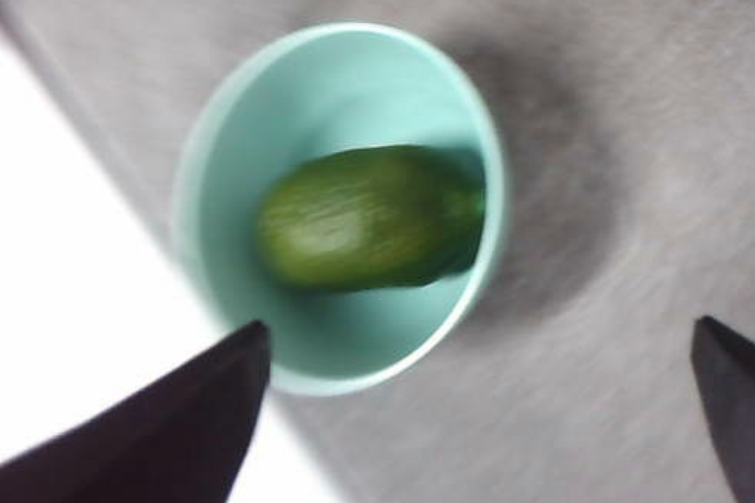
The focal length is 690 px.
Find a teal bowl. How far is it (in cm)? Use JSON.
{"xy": [332, 88], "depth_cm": 26.1}
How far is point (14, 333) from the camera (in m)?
0.349
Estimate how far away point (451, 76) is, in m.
0.217
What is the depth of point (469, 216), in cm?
23.7
